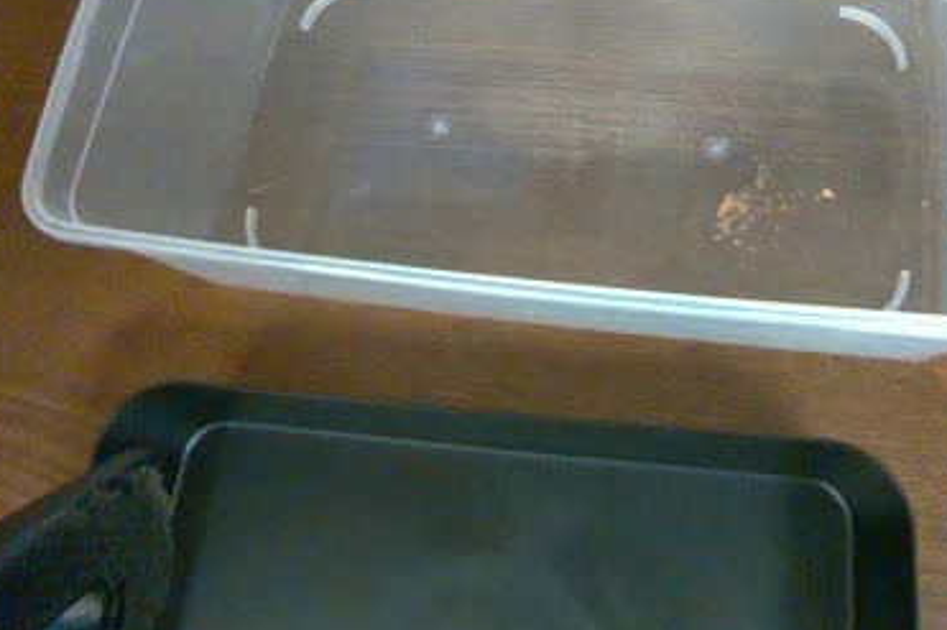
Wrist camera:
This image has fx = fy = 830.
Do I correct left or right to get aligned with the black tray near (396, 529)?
left

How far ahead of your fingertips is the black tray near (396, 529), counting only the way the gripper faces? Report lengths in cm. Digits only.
14.5

